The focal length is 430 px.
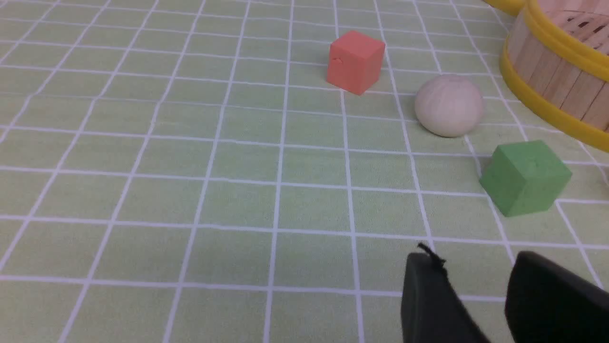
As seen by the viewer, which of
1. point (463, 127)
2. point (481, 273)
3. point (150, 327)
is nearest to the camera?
point (150, 327)

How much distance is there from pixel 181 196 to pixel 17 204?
93 mm

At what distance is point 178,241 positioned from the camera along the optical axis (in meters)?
0.245

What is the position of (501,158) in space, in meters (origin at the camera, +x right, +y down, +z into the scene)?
(0.127, -0.012, 0.282)

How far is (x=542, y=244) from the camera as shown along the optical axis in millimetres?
272

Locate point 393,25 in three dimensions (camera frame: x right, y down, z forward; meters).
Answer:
(0.095, -0.167, 0.476)

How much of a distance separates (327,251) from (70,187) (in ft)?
0.535

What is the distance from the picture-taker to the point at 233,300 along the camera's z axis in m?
0.222

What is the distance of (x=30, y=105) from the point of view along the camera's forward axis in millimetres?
319

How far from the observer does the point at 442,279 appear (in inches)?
3.77

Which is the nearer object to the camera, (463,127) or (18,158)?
(18,158)

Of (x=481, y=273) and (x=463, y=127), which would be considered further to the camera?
(x=463, y=127)

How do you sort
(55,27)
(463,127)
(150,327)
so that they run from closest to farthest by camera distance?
1. (150,327)
2. (463,127)
3. (55,27)

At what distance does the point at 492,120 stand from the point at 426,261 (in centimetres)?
29.5

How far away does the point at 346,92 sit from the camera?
37.3 cm

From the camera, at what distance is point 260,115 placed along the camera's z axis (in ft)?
1.109

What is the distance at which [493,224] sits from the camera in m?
0.280

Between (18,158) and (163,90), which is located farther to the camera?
(163,90)

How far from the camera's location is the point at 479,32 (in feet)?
1.593

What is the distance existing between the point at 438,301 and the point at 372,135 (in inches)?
10.03

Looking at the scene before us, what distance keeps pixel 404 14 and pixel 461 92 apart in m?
0.218

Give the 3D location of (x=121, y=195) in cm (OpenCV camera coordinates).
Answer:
(-11.4, 1.1, 26.6)

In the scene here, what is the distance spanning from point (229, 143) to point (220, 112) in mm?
37
